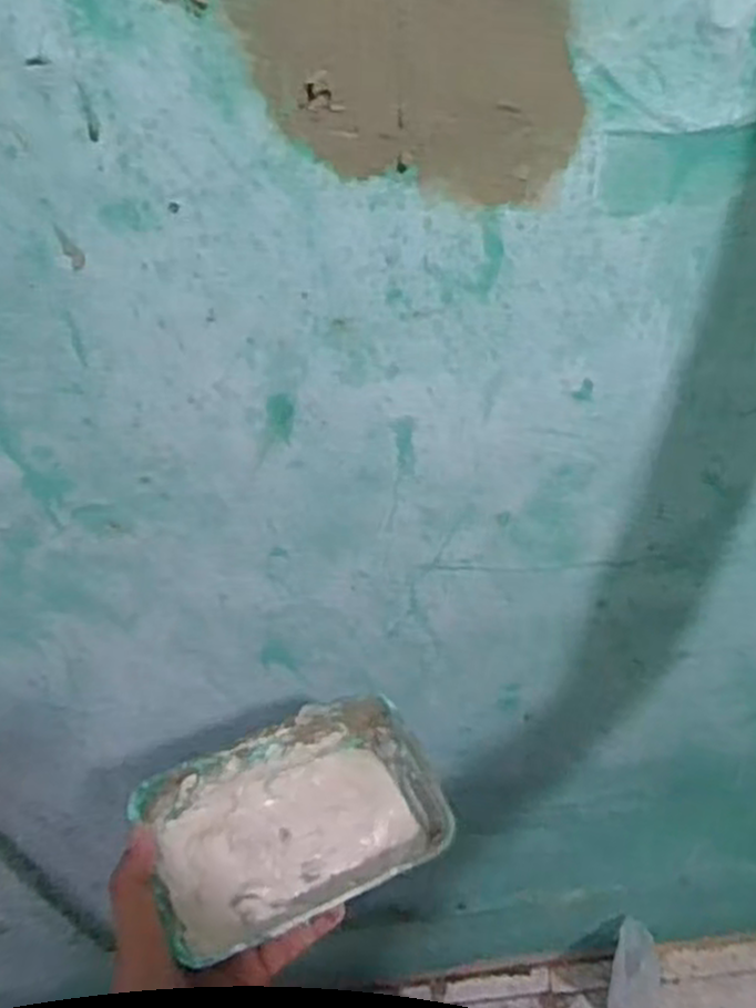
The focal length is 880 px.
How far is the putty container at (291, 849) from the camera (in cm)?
54.0
